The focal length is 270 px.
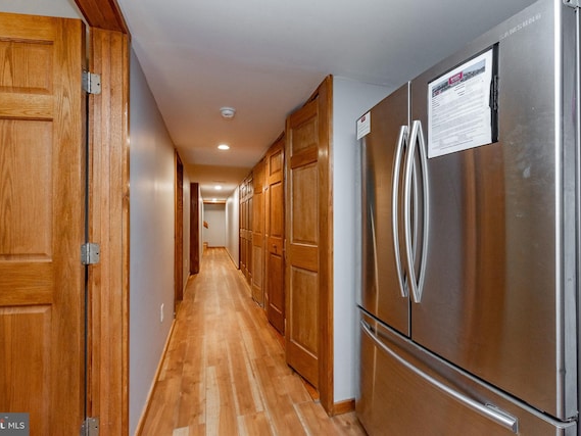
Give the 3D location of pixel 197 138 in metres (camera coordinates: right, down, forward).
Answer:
(-1.04, -0.89, 3.00)

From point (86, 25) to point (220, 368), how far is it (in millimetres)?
2394

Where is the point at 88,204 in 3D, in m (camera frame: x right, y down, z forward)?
(-0.94, -0.06, 1.23)

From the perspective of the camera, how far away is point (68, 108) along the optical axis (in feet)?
3.83

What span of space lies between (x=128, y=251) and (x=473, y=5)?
75.6 inches

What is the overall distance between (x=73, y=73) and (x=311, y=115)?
54.3 inches

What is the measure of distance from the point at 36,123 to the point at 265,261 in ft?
8.82

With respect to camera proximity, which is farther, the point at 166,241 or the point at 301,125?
the point at 166,241

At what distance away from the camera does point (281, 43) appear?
4.61ft

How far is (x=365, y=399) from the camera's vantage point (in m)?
1.50

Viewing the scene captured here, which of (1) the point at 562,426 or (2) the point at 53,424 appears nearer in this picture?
(1) the point at 562,426

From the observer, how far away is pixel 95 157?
4.04 feet

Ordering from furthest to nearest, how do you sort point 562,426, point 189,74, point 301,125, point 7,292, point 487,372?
point 301,125 > point 189,74 > point 7,292 > point 487,372 > point 562,426

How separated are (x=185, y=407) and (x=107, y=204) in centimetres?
140

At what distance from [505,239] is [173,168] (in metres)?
2.99

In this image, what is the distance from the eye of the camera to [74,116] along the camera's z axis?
1174 millimetres

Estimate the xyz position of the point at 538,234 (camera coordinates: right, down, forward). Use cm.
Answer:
(66, 4, 74)

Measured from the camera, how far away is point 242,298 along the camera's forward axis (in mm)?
4199

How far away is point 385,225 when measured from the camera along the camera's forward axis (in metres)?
1.34

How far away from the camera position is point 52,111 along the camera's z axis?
1.15m

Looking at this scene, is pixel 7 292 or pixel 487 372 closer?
pixel 487 372

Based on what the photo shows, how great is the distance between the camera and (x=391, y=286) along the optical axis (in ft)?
4.21

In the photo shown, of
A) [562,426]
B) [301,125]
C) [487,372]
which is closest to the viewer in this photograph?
[562,426]
